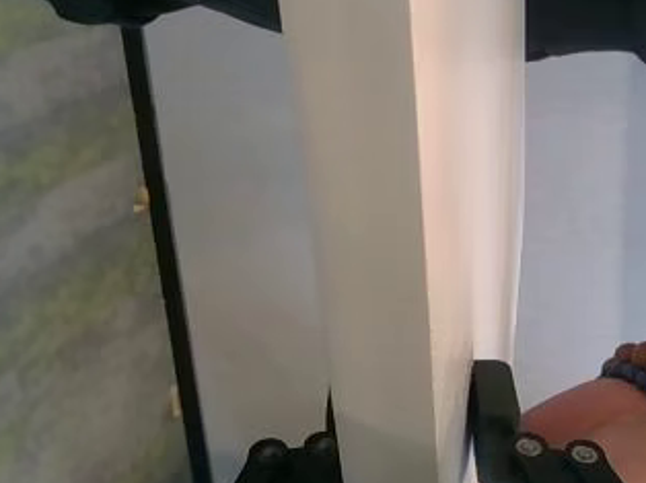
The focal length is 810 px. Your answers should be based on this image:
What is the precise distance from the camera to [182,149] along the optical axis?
1508 millimetres

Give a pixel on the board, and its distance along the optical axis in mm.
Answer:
(393,120), 108 mm

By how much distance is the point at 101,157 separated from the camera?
1409 mm

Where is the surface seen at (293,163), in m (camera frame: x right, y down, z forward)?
(-0.052, -0.140, 1.438)

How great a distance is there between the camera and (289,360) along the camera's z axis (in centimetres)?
161.1

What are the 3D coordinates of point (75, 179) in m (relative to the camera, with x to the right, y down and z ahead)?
(-0.404, -0.103, 1.343)

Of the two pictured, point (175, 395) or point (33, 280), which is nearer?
point (33, 280)

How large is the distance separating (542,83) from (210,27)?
57.2 cm

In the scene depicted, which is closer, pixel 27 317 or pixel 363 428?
pixel 363 428

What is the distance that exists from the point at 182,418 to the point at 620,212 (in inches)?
38.54

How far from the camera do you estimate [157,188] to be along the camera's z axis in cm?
154.4

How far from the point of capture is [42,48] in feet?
4.08

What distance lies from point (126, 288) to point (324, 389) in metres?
0.42

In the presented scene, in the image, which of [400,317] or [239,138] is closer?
[400,317]

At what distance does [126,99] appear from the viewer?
1.46 metres

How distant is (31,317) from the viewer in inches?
50.16

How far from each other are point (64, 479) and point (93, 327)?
247 millimetres

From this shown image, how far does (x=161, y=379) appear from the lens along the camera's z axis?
164.3cm
